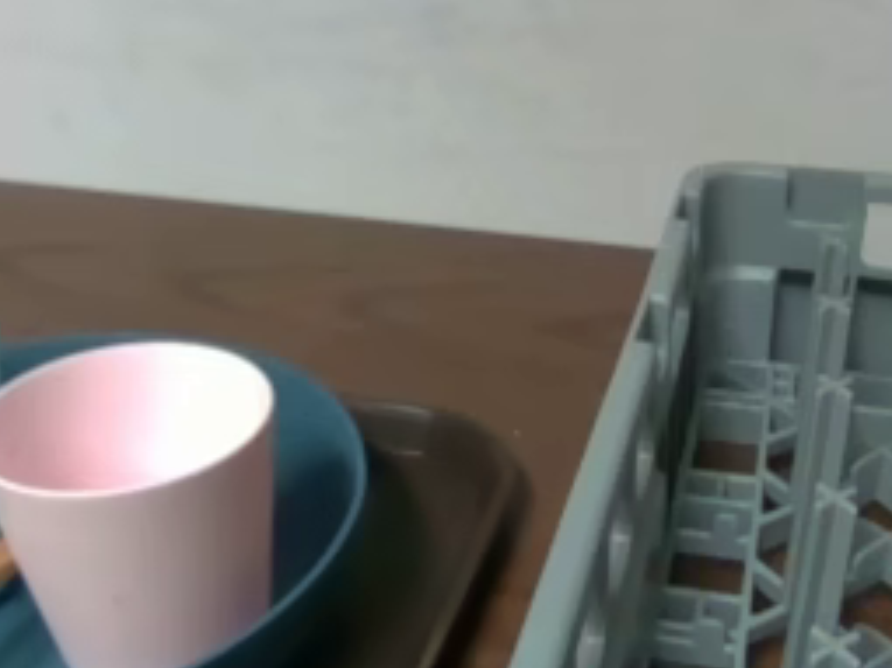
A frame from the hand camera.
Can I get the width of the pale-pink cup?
roughly 0.067m
